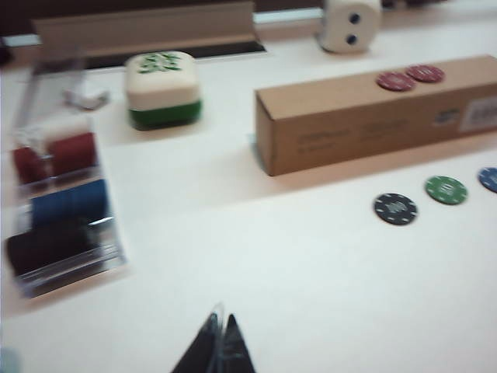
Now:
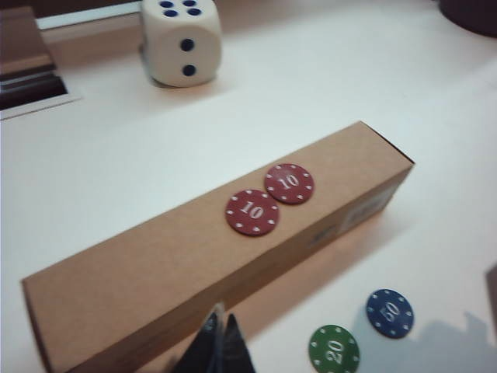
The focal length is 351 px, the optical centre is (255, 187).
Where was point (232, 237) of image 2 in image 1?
[380, 89]
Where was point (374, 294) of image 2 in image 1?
[487, 169]
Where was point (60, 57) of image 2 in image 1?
[263, 36]
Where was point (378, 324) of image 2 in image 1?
[487, 183]
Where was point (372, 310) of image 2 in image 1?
[483, 176]
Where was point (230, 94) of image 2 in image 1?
[379, 59]
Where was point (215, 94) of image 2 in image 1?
[368, 58]
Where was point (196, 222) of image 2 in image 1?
[356, 82]
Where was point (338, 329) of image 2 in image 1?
[451, 180]
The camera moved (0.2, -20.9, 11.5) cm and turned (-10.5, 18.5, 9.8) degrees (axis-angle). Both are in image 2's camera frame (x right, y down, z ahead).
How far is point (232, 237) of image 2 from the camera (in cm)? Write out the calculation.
Same point in image 1: (380, 89)
Lens distortion: small
With the camera's turn undone = (380, 89) rotated by (10.5, -18.5, -9.8) degrees = (242, 11)
Parallax in y = 11 - 237 = -226 px
Pixels from centre = 11 - 187 = -176 px
Depth = (focal length · move down - pixels from centre · move ahead) / parallax = (351 · (-20.9) - (-176) · 11.5) / (-226) = (-7335.9 - (-2024)) / (-226) = -5311.9 / (-226) = 23.5 cm
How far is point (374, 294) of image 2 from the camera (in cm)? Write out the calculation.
Same point in image 1: (487, 169)
Lens distortion: small
With the camera's turn undone = (487, 169) rotated by (10.5, -18.5, -9.8) degrees = (343, 84)
Parallax in y = 84 - 294 = -210 px
Pixels from centre = 84 - 187 = -103 px
Depth = (focal length · move down - pixels from centre · move ahead) / parallax = (351 · (-20.9) - (-103) · 11.5) / (-210) = (-7335.9 - (-1184.5)) / (-210) = -6151.4 / (-210) = 29.3 cm
